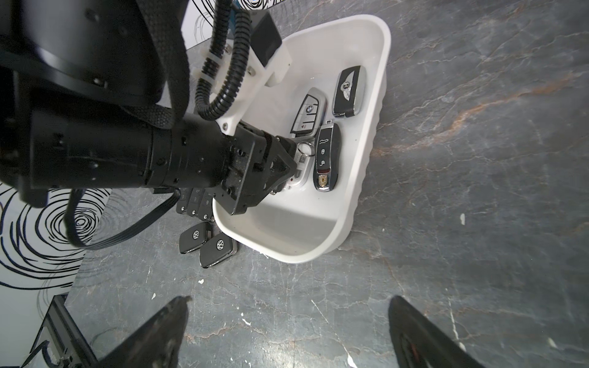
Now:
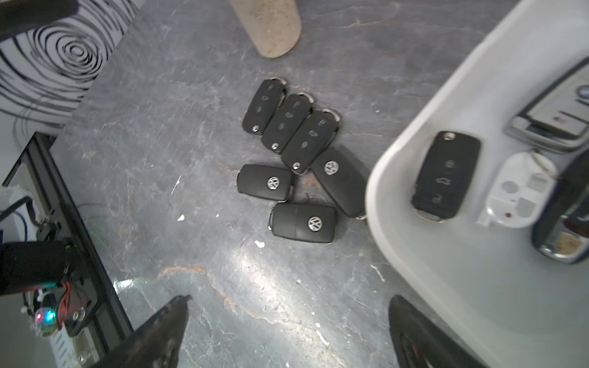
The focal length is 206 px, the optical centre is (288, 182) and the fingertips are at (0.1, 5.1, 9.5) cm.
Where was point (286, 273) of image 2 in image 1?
[218, 291]
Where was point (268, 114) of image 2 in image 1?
[187, 196]
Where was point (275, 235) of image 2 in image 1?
[207, 269]
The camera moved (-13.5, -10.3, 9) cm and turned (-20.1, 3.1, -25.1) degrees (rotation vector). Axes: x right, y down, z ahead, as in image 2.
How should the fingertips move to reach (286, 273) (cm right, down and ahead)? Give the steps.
Same point in image 1: (218, 291)
Lens distortion: small
With the camera's turn undone = (218, 291) rotated by (20.1, -3.1, 25.1) degrees = (190, 175)
Parallax in y = 175 − 273 = -98 px
Pixels from centre = 175 − 182 = -7 px
Depth = (focal length × move down − pixels from centre × move ahead) / parallax = (206 × (-10.3) − (-7) × 9) / (-98) = (-2121.8 − (-63)) / (-98) = -2058.8 / (-98) = 21.0 cm
Right of the camera ≈ -0.2 cm
Down from the camera ≈ 8.6 cm
Offset = (right, down, depth) − fingertips = (-0.2, 8.6, 21.0) − (0.1, 5.1, 9.5) = (-0.3, 3.5, 11.5) cm
Would closing now pinch that exact spot? no
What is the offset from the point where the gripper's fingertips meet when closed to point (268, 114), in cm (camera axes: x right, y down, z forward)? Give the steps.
Same point in image 1: (187, 196)
Lens distortion: small
With the camera's turn undone = (187, 196) rotated by (20.1, -3.1, 25.1) degrees = (185, 71)
Parallax in x = 185 − 268 = -83 px
Pixels from centre = 185 − 288 = -103 px
Depth = (focal length × move right − pixels from centre × move ahead) / parallax = (206 × (-13.5) − (-103) × 9) / (-83) = (-2781 − (-927)) / (-83) = -1854 / (-83) = 22.3 cm
Right of the camera ≈ -2.1 cm
Down from the camera ≈ -6.9 cm
Offset = (right, down, depth) − fingertips = (-2.1, -6.9, 22.3) − (0.1, 5.1, 9.5) = (-2.2, -12.0, 12.8) cm
Would closing now pinch that exact spot? no
